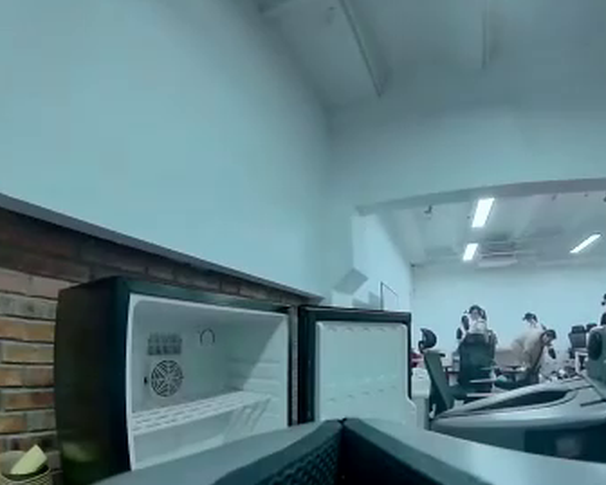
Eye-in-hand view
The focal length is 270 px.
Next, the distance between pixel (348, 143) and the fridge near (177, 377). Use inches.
85.4in.

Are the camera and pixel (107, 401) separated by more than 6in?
Yes.

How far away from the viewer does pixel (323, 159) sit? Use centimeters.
220.3cm.

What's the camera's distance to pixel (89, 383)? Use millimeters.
317mm.

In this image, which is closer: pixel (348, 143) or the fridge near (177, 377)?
The fridge near (177, 377).

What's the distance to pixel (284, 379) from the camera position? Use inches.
23.0in.

